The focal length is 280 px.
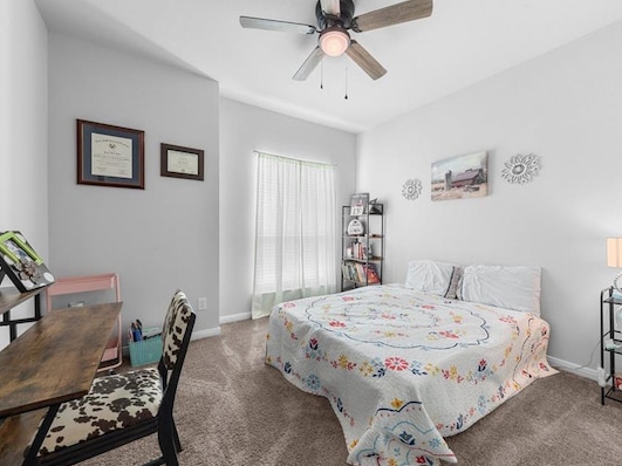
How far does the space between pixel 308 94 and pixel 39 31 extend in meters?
2.31

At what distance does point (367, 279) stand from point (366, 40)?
112 inches

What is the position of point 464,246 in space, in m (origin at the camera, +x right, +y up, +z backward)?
(1.73, -0.15, -3.16)

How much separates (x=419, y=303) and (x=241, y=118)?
9.90 feet

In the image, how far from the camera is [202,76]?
299cm

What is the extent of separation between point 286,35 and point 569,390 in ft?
11.5

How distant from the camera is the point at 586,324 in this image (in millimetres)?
2283

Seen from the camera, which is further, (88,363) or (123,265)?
(123,265)

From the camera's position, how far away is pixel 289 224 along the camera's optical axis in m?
4.02

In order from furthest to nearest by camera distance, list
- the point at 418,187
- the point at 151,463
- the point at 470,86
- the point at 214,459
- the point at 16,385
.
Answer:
1. the point at 418,187
2. the point at 470,86
3. the point at 214,459
4. the point at 151,463
5. the point at 16,385

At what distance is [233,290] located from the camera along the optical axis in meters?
3.64

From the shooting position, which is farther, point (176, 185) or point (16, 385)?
point (176, 185)

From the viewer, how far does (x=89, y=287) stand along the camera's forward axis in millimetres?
2369

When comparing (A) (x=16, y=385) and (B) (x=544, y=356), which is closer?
(A) (x=16, y=385)

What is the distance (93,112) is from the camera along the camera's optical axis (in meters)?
2.51

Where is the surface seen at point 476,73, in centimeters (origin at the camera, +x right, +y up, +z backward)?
(167, 162, -284)

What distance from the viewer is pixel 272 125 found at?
153 inches

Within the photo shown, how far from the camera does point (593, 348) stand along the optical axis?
2.23 meters

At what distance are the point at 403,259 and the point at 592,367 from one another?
80.6 inches

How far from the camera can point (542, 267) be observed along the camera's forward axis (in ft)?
8.35

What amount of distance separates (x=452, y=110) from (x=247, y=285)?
10.7 ft

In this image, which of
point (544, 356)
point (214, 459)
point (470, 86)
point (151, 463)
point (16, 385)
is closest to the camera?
point (16, 385)

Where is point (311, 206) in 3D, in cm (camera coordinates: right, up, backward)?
(0, 39, -420)
